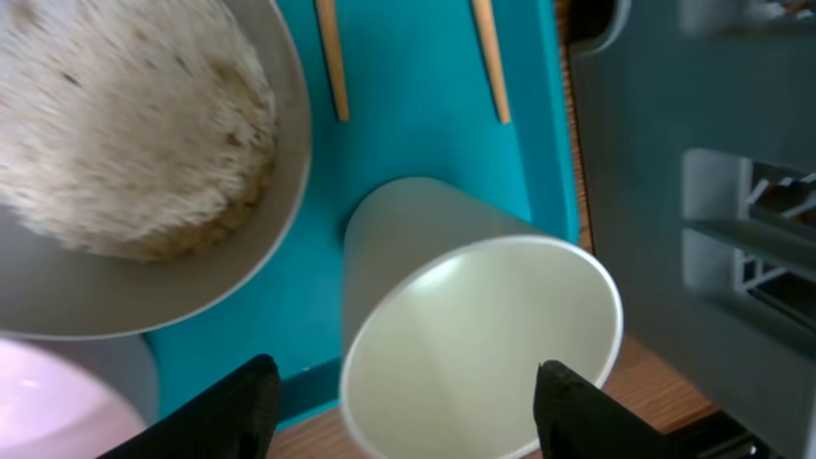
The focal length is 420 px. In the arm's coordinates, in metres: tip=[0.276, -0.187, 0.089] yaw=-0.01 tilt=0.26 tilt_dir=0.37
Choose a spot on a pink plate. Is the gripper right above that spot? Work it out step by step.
Pink plate: at (51, 408)
Where the gripper would land: (358, 237)
Gap right in the image ≈ -0.127 m
Gap up in the image ≈ -0.063 m
Image right, in the arm's axes = (cos(yaw), sin(yaw)) = (cos(-0.01), sin(-0.01)) = (1.000, -0.010)
Image up, in the arm's axes = (-sin(yaw), cos(yaw)) = (0.010, 1.000)
Move = gap right × image right + gap up × image up = -0.127 × (1.000, -0.010) + (-0.063) × (0.010, 1.000) = (-0.128, -0.062) m
Target = tip + move = (0.276, -0.187) + (-0.128, -0.062) = (0.148, -0.249) m
Length of the move = √((-0.128)² + (-0.062)²) = 0.142 m
Lined up (within 0.02 m)? 0.142 ≥ 0.02, so no
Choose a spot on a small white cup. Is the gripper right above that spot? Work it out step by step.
Small white cup: at (472, 333)
Where the gripper would land: (358, 237)
Gap right in the image ≈ 0.037 m
Gap up in the image ≈ -0.027 m
Image right, in the arm's axes = (cos(yaw), sin(yaw)) = (cos(-0.01), sin(-0.01)) = (1.000, -0.010)
Image up, in the arm's axes = (-sin(yaw), cos(yaw)) = (0.010, 1.000)
Move = gap right × image right + gap up × image up = 0.037 × (1.000, -0.010) + (-0.027) × (0.010, 1.000) = (0.037, -0.027) m
Target = tip + move = (0.276, -0.187) + (0.037, -0.027) = (0.313, -0.214) m
Length of the move = √(0.037² + (-0.027)²) = 0.046 m
Lined up (within 0.02 m)? 0.046 ≥ 0.02, so no
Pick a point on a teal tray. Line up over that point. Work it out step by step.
Teal tray: at (421, 77)
Where the gripper would land: (358, 237)
Gap right in the image ≈ 0.024 m
Gap up in the image ≈ 0.064 m
Image right, in the arm's axes = (cos(yaw), sin(yaw)) = (cos(-0.01), sin(-0.01)) = (1.000, -0.010)
Image up, in the arm's axes = (-sin(yaw), cos(yaw)) = (0.010, 1.000)
Move = gap right × image right + gap up × image up = 0.024 × (1.000, -0.010) + 0.064 × (0.010, 1.000) = (0.025, 0.064) m
Target = tip + move = (0.276, -0.187) + (0.025, 0.064) = (0.301, -0.123) m
Length of the move = √(0.025² + 0.064²) = 0.069 m
Already lined up (within 0.02 m)? 0.069 ≥ 0.02, so no
